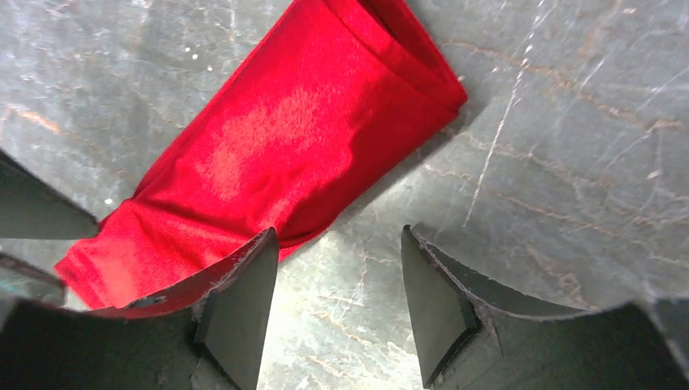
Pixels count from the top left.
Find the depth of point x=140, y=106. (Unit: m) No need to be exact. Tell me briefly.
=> The depth is 0.23 m.
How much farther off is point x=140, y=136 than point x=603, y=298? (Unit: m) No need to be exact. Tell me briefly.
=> Point x=140, y=136 sits 0.11 m further back.
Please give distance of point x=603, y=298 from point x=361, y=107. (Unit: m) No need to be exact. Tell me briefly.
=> Roughly 0.11 m.
